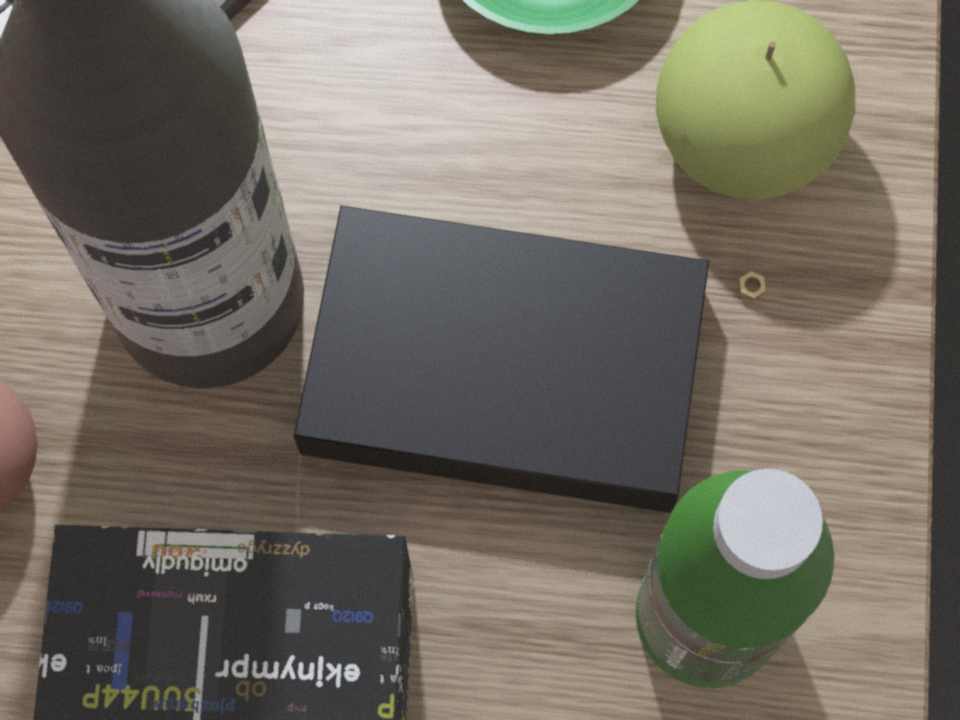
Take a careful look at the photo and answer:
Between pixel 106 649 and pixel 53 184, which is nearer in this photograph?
pixel 53 184

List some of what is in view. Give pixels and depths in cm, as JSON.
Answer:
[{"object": "box", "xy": [504, 359], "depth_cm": 67.6}]

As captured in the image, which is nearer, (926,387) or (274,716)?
(274,716)

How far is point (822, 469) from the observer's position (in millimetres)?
690

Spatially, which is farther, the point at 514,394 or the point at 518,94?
the point at 518,94

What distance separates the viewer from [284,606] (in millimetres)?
600

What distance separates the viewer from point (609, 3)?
2.433 feet

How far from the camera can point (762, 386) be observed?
0.701m

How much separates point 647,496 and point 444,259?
4.65 inches

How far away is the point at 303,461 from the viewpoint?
0.692m

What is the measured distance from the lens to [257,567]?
0.604m

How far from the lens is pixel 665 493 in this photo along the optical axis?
0.660m

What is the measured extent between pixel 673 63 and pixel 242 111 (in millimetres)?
209

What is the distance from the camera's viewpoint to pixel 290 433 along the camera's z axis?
0.696m

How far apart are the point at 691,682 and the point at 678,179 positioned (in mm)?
202

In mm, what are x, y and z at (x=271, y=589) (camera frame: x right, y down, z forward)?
(-69, 76, 602)

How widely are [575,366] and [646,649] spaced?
0.353 feet

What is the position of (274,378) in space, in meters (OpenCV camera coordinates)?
(-0.080, 0.007, 0.702)
